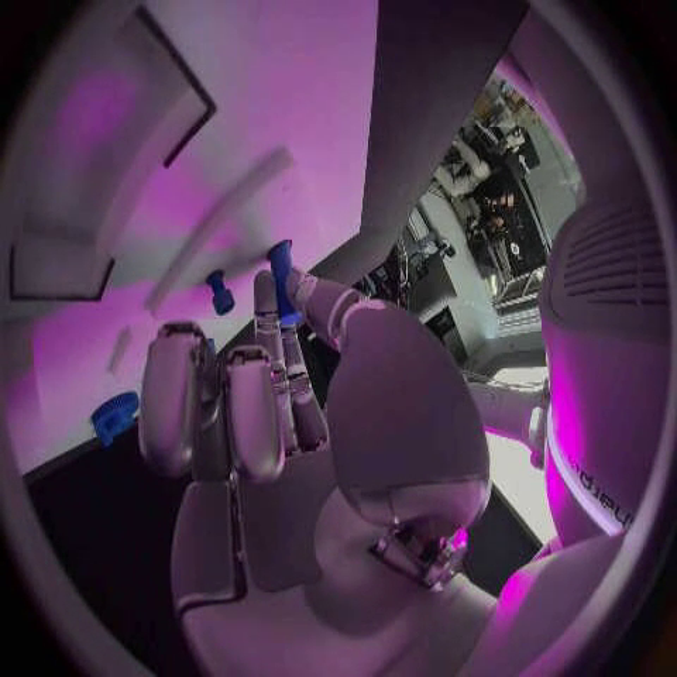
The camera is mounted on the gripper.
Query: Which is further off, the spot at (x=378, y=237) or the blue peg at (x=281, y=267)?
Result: The spot at (x=378, y=237)
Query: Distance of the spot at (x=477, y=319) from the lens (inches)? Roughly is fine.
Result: 102 in
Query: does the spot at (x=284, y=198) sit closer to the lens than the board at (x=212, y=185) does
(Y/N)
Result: N
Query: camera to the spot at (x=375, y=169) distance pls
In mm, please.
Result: 130 mm
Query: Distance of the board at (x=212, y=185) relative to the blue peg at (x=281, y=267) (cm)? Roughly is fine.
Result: 7 cm
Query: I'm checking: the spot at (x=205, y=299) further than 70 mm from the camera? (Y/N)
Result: Y
